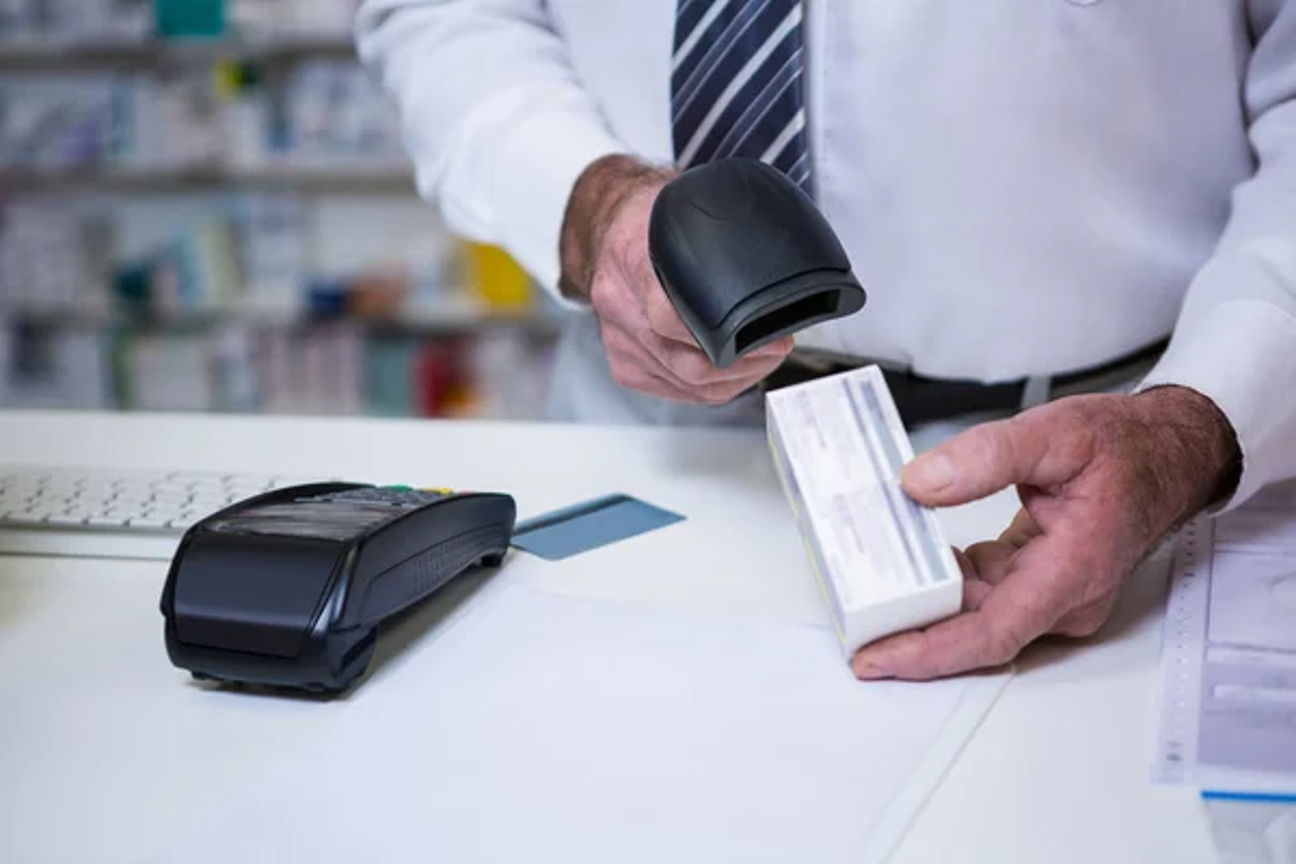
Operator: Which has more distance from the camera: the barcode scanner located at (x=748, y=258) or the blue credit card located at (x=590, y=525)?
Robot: blue credit card
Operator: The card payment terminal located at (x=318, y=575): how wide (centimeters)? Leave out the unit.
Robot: 8
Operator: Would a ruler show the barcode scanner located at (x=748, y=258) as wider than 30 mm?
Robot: Yes
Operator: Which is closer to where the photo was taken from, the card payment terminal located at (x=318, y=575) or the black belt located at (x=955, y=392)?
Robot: card payment terminal
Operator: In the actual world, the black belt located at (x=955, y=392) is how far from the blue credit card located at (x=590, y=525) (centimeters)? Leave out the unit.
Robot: 22
